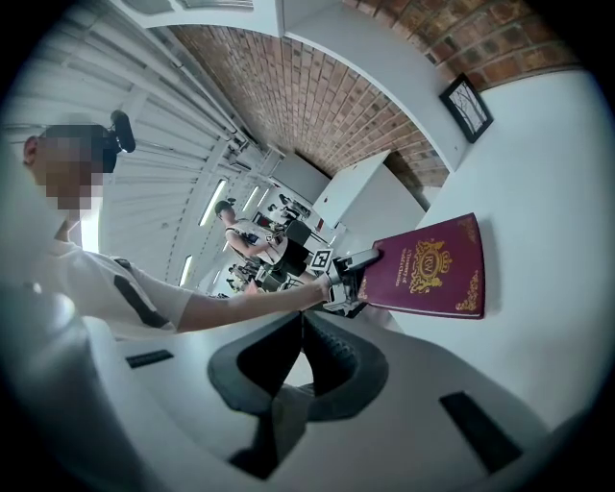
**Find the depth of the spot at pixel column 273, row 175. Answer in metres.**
Looks like 2.14 metres.

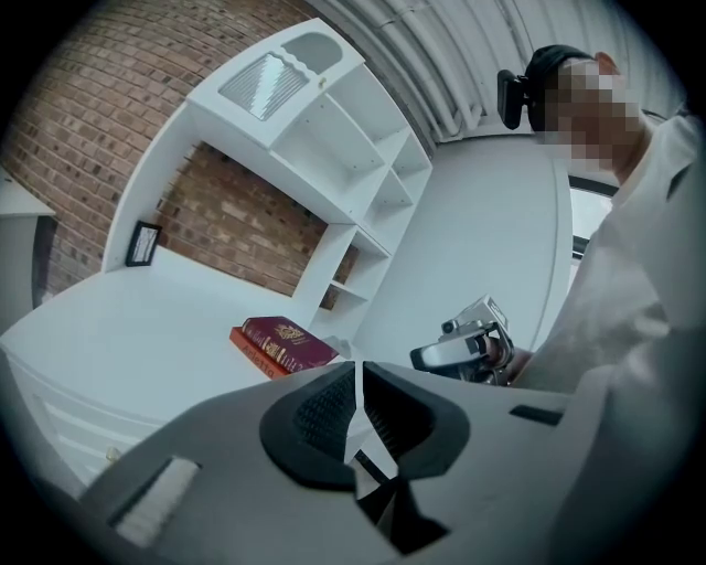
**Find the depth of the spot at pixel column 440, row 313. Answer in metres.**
Looks like 0.90 metres.

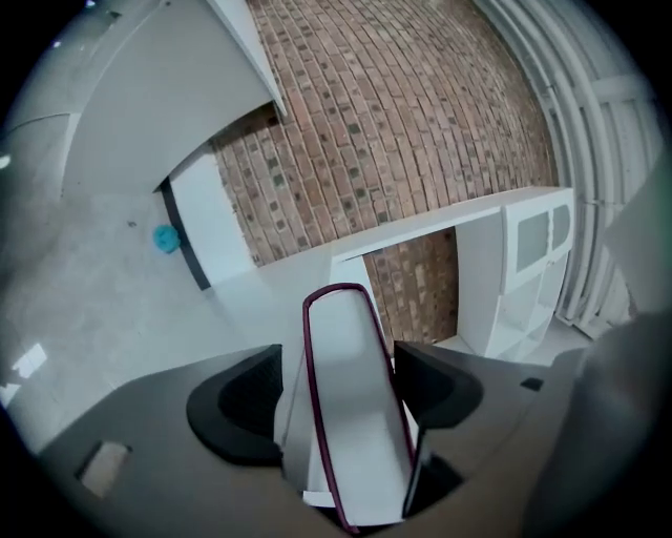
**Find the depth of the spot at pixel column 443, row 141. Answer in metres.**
Looks like 0.51 metres.

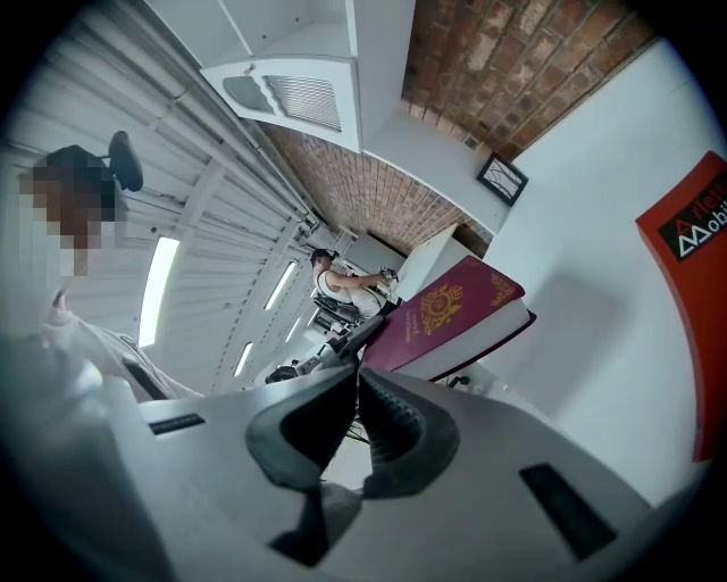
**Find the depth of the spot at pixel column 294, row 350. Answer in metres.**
Looks like 4.04 metres.

